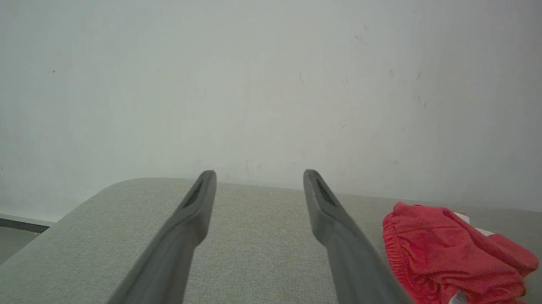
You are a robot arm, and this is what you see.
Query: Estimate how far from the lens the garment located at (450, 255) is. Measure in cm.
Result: 21.1 cm
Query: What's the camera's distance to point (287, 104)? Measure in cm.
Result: 53.6 cm
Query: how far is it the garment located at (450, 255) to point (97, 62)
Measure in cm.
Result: 73.8 cm
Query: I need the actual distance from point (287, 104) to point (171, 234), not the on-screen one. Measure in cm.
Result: 49.3 cm
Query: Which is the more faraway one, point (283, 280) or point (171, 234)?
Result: point (283, 280)
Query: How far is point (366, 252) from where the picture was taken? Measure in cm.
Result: 6.3 cm
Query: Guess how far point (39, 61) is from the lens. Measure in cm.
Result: 51.6 cm
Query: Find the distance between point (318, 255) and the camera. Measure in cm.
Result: 29.7 cm
